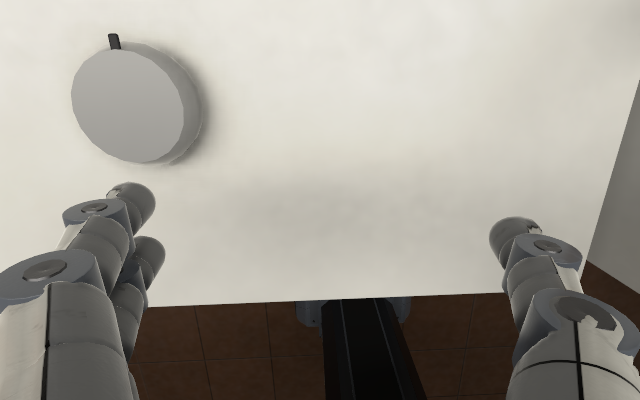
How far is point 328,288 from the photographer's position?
0.30 m

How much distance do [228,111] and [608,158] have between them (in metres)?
0.31

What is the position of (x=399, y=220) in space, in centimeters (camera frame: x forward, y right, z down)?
(27.7, 6.8, 1.8)

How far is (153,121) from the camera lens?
0.21 meters

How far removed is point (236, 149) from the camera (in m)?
0.25

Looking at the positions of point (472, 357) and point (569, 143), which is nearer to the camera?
point (569, 143)

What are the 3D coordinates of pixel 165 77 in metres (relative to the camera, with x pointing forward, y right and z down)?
(0.206, -0.099, -0.078)

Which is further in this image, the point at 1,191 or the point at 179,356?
the point at 179,356

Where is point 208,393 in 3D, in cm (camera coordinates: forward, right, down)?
(174.1, -60.4, 104.8)

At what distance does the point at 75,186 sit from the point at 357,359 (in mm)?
891

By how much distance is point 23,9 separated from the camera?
215 mm

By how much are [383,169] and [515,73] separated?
0.12 meters

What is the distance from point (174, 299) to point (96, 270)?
254 mm

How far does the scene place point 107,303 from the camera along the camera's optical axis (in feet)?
0.22

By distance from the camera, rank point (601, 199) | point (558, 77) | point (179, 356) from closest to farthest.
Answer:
point (558, 77)
point (601, 199)
point (179, 356)

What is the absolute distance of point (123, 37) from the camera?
0.729ft

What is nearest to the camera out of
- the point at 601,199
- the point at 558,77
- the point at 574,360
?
the point at 574,360

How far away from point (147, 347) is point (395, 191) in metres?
1.81

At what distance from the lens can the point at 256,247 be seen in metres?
0.28

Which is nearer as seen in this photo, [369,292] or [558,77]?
[558,77]

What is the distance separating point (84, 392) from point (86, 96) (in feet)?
0.73

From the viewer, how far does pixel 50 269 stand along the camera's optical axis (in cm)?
6.7

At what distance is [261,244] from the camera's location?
0.28 meters
